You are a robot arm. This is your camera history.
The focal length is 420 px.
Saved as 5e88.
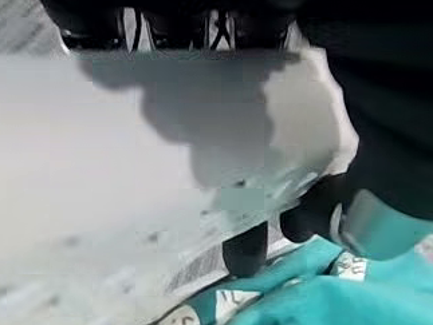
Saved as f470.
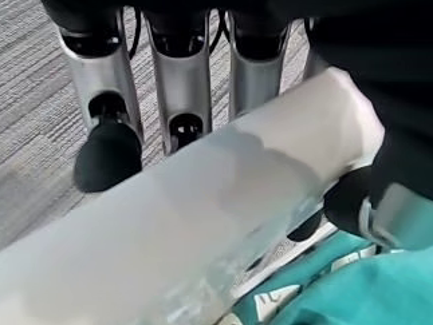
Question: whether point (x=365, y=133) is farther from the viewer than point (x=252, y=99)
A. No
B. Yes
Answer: A

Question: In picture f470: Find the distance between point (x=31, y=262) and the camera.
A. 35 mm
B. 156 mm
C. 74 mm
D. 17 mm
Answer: C

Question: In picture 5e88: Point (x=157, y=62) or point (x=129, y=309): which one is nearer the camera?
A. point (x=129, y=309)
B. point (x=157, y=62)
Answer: B

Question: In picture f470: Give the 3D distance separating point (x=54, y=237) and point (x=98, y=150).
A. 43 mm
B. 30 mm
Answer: A

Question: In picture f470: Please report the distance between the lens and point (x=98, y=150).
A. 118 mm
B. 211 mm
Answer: A

